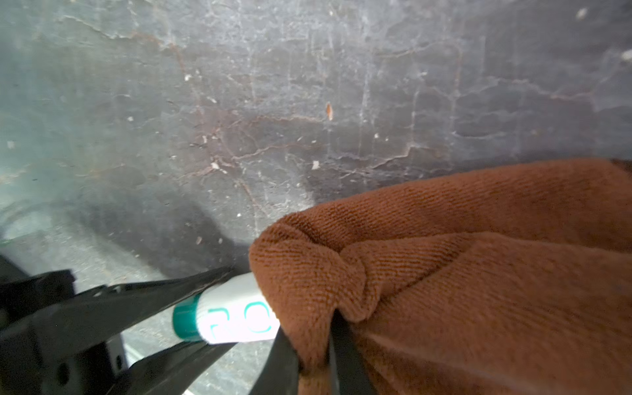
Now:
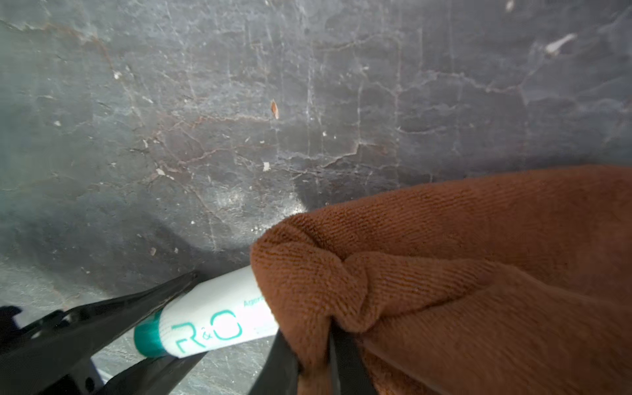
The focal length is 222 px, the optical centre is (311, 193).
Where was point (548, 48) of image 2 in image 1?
[624, 56]
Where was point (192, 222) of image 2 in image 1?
[238, 215]
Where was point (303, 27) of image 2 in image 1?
[364, 35]
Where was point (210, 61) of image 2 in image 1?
[272, 66]
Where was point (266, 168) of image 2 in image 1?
[315, 166]
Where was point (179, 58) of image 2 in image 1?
[245, 62]
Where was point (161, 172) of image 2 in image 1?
[215, 166]
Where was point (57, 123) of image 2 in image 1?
[130, 119]
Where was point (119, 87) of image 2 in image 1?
[188, 88]
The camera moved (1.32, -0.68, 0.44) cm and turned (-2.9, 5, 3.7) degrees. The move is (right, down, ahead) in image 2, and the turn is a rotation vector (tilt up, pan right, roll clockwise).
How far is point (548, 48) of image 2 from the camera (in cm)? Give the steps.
Same point in image 1: (624, 56)
Lens distortion: small, but non-square pixels can throw off triangulation
Depth by eye ≈ 7.3 cm
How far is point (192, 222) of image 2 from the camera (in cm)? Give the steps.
Same point in image 1: (238, 215)
Lens distortion: small
Without the rotation = (238, 215) rotated by (2.9, -5, -3.7) degrees = (218, 210)
Parallax in x = 218 - 192 = 26 px
Pixels from centre = 218 - 311 = -93 px
Depth = (focal length × move right - pixels from centre × move ahead) / parallax = (222 × 1.32 - (-93) × 0.44) / 26 = (293.04 - (-40.92)) / 26 = 333.96 / 26 = 12.8 cm
